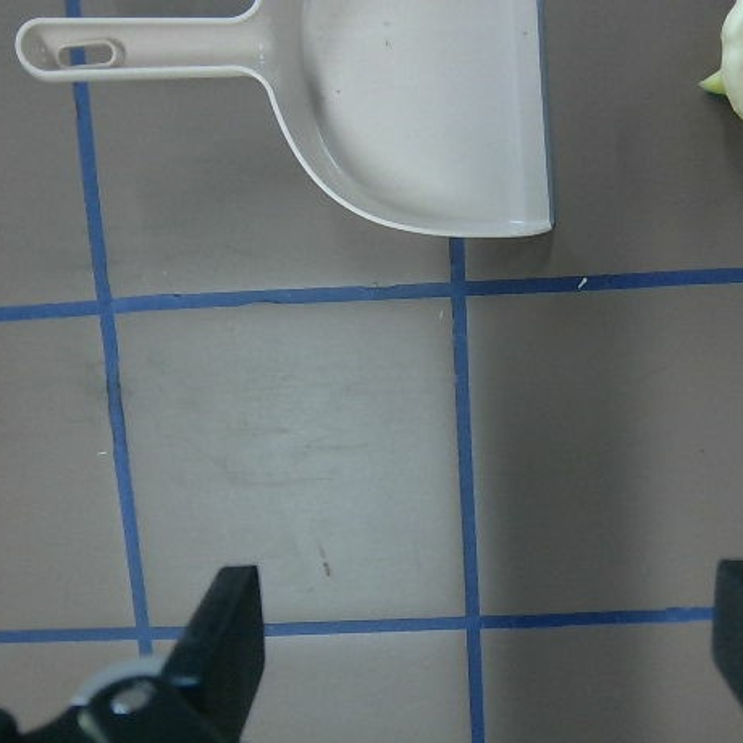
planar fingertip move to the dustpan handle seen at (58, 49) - left 22.0 centimetres, up 16.5 centimetres
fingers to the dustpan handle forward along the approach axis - 28.1 centimetres
